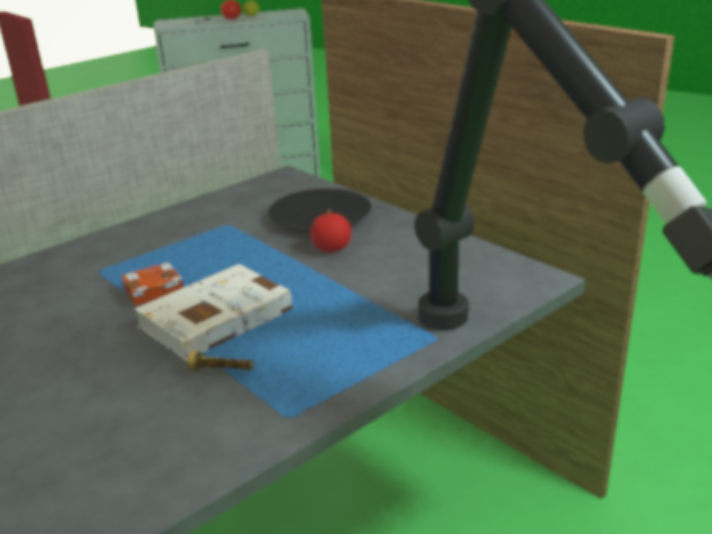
more distant of the plate at pixel <315, 204> / the box at pixel <150, 283> - the plate
the book at pixel <213, 310> distance from viewpoint - 1.3 m
depth separation the spot at <477, 57> to the spot at <427, 500> - 0.7 m
closer to viewer the spot at <638, 104> vs the bolt at pixel <213, 362> - the spot at <638, 104>
the spot at <304, 210> depth (from camera) - 1.7 m
the spot at <622, 497> camera range - 1.8 m
camera depth of the spot at <588, 120> - 0.9 m
